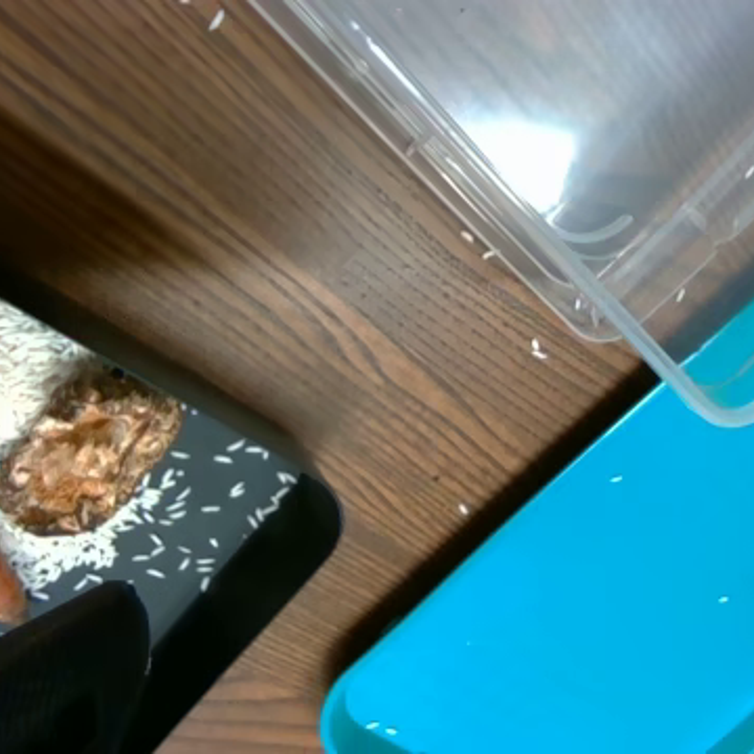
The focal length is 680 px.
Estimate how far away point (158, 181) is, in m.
0.22
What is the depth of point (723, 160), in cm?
27.8
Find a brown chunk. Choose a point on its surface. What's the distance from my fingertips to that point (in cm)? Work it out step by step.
Where the fingertips would meet: pixel (466, 620), depth ≈ 9.5 cm
Brown chunk: pixel (101, 436), depth ≈ 21.8 cm
Ahead = object depth - fingertip depth = 21.8 - 9.5 = 12.3 cm
Right of the fingertips ≈ -11.9 cm
Down from the fingertips ≈ -1.5 cm
Straight-line distance = sqrt(ahead^2 + right^2 + down^2) = sqrt(12.3^2 + (-11.9)^2 + (-1.5)^2) = 17.2 cm
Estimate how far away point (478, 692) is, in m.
0.36
